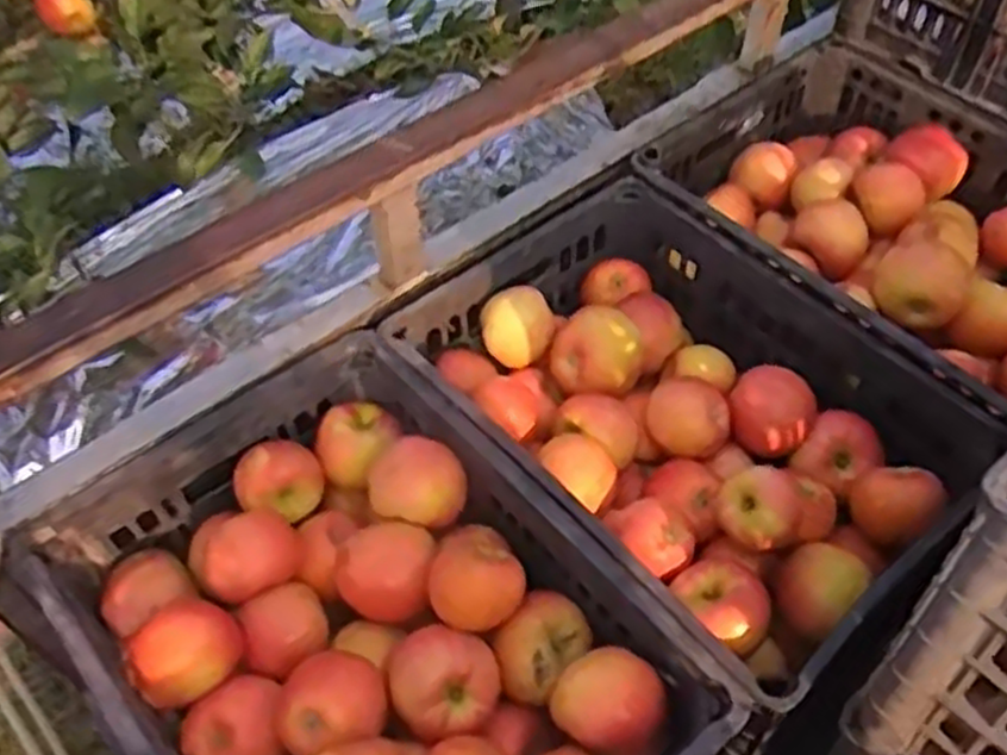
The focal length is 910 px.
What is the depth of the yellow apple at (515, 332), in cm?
90.6
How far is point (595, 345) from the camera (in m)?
0.85
